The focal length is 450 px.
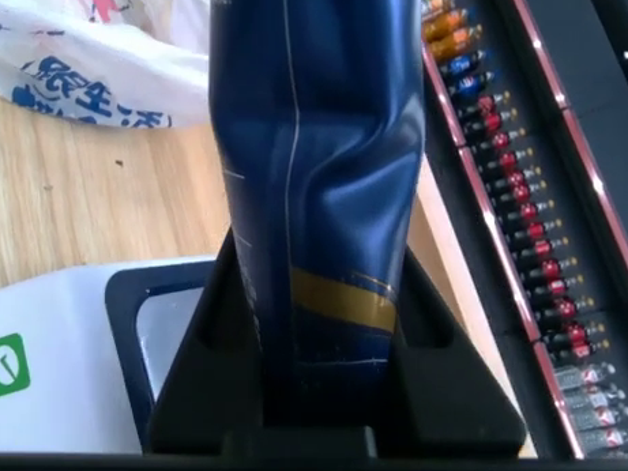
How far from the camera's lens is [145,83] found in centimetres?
23.3

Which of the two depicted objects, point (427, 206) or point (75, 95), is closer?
point (75, 95)

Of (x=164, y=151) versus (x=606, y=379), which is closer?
(x=164, y=151)

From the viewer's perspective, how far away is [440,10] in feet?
5.965

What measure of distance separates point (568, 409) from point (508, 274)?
0.506 m

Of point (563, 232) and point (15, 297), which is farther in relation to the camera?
point (563, 232)

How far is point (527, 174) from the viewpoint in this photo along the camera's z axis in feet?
5.825

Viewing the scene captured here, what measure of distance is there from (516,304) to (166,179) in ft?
5.531

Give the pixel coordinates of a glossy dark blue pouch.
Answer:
(312, 192)

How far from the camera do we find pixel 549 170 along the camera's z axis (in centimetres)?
176.1

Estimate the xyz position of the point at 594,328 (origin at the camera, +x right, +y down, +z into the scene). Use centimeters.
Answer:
(100.4, 33.6, 169.0)

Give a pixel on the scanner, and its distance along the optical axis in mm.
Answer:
(48, 369), 137 mm

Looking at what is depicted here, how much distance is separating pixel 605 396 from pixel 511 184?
82.0 centimetres

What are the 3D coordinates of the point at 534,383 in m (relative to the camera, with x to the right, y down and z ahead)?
(0.810, 0.547, 1.720)

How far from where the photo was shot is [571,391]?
1.663 m

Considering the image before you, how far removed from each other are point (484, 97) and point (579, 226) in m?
0.609

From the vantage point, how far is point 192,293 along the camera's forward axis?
0.623ft

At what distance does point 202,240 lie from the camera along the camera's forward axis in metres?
0.343

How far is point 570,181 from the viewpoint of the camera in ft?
5.729
